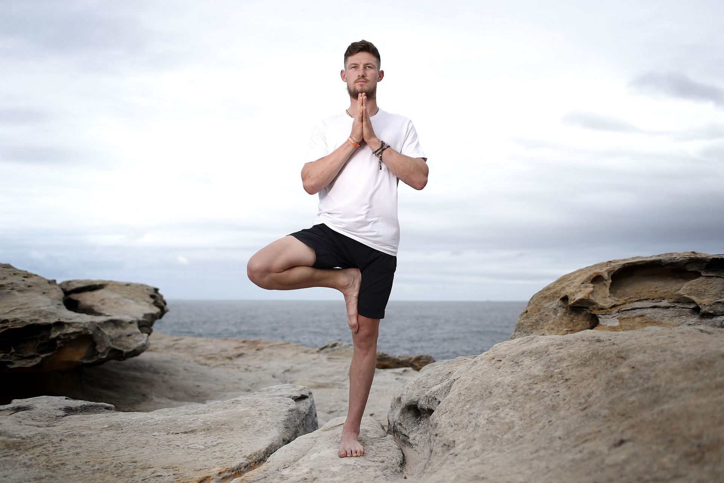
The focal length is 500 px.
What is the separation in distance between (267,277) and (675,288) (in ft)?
13.6

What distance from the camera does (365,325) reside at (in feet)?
11.5

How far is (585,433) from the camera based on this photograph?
2.23m

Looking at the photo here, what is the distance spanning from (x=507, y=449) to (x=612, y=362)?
0.73 meters

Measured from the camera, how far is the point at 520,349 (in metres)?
3.39

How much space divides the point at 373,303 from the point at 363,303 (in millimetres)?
73

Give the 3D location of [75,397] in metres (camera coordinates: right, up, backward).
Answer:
(-4.26, -2.33, -7.50)

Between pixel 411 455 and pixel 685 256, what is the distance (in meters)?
3.46

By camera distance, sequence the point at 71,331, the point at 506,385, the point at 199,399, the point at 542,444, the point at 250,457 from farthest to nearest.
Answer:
the point at 199,399 → the point at 71,331 → the point at 250,457 → the point at 506,385 → the point at 542,444

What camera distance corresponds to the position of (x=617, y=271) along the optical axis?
5.29 metres

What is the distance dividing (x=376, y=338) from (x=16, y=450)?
2627 millimetres

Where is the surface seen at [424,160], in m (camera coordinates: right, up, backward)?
(0.45, 0.58, -3.62)

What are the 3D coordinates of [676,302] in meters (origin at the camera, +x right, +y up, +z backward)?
(3.12, -0.61, -5.01)

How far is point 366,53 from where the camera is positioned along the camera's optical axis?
3.51 m

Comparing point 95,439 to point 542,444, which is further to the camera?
point 95,439

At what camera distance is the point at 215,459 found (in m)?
3.47

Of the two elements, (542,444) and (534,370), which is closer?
(542,444)

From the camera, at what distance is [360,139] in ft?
11.2

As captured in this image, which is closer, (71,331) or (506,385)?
(506,385)

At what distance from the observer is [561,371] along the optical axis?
2861 mm

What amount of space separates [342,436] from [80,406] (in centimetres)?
299

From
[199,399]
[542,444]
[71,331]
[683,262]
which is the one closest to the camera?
[542,444]

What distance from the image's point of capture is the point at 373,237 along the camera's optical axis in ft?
11.3
